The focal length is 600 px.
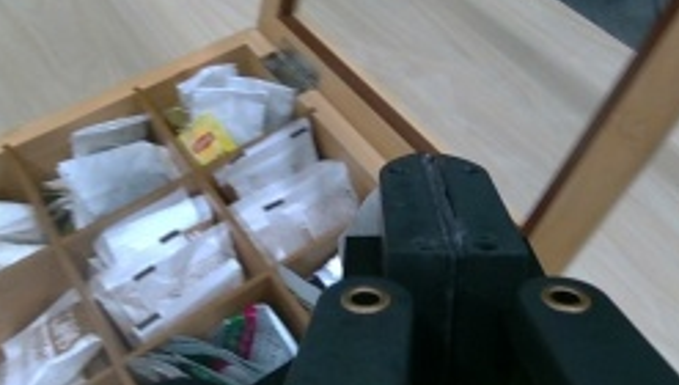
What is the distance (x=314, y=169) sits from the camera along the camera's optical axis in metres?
0.318

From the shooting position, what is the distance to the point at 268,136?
31.1cm

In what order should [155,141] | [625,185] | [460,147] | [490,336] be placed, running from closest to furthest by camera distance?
[490,336] < [625,185] < [460,147] < [155,141]

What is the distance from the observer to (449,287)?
83 mm

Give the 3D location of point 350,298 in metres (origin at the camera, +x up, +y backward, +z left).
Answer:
(-0.013, -0.076, -0.002)

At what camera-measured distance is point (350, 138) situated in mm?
309

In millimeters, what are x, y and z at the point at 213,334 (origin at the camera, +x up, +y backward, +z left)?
(-58, -253, 52)

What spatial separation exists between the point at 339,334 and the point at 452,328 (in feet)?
0.072

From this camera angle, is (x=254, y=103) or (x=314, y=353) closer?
(x=314, y=353)

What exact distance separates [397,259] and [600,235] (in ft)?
1.046

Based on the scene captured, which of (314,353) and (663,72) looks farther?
(663,72)

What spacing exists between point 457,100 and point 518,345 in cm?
24.4

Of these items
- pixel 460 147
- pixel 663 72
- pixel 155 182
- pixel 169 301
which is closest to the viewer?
pixel 663 72

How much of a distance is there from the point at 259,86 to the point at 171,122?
0.172 feet

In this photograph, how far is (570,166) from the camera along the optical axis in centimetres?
22.2

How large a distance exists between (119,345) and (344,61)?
17.4 cm

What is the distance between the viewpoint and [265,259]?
26.8cm

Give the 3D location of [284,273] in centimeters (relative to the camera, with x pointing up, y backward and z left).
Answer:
(-3.5, -26.2, 2.3)

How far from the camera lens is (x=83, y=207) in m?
0.287

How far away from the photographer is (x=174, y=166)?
32.7 centimetres

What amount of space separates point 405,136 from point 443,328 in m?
0.215

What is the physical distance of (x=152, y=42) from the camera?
1.519 feet

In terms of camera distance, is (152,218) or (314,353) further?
(152,218)
